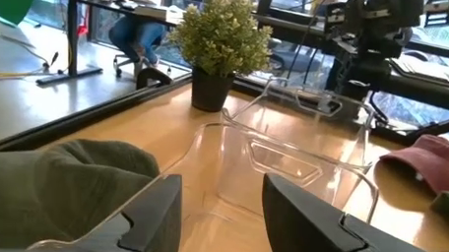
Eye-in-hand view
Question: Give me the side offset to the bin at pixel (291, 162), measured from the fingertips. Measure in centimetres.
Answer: In the left-right direction, the bin at pixel (291, 162) is displaced from the claw by 8.9 cm right.

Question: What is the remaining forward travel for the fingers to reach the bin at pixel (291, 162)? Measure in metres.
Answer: Along the tool axis, the bin at pixel (291, 162) sits beyond the tool tip by 0.205 m.

